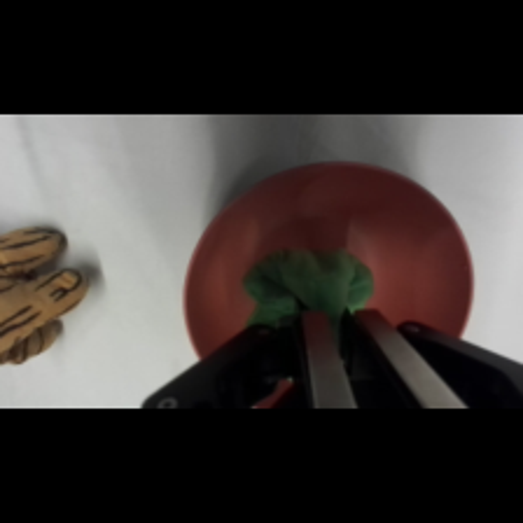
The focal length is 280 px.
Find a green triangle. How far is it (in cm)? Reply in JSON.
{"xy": [307, 281], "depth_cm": 13.9}
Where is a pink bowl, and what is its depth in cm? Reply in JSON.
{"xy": [398, 222], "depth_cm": 19.1}
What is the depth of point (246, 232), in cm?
20.3
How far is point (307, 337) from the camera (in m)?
0.10
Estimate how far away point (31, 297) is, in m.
0.18
